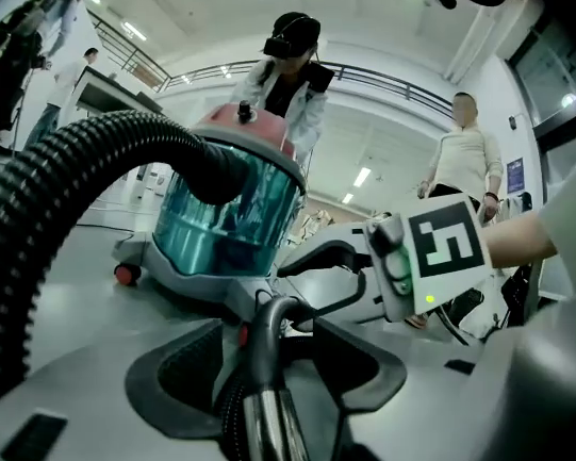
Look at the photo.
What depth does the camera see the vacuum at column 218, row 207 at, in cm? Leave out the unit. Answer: 23.2
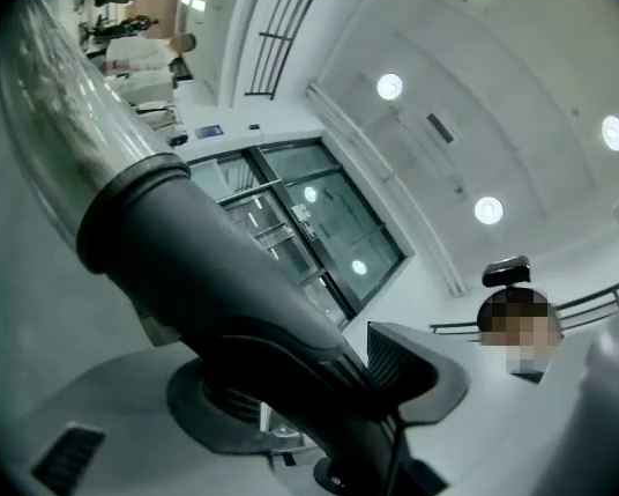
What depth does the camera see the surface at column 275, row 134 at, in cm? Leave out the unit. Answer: 301.4
